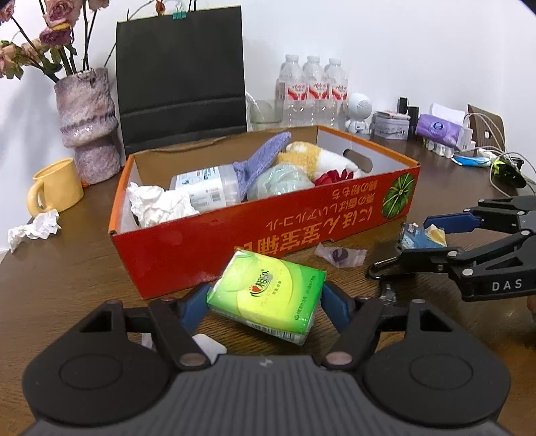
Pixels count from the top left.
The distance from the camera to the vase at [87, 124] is 0.368 m.
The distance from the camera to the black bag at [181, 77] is 0.404 m.
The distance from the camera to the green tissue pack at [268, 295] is 0.141 m.
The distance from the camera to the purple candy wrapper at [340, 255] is 0.227 m.
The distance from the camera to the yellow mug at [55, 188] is 0.322 m.
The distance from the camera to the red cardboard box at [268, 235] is 0.210 m.
